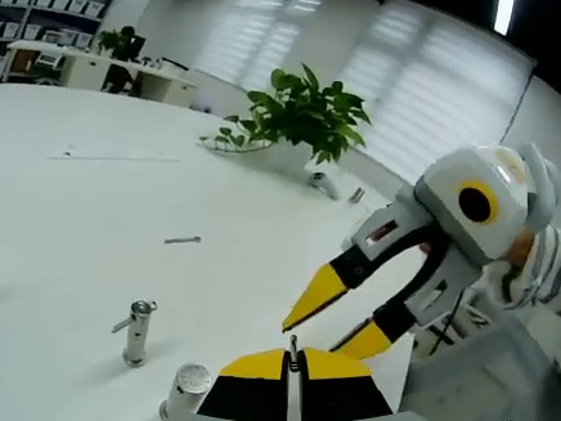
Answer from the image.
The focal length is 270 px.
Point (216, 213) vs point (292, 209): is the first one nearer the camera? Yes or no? yes
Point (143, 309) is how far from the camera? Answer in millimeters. ~143 mm
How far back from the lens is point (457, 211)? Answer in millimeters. ~141 mm
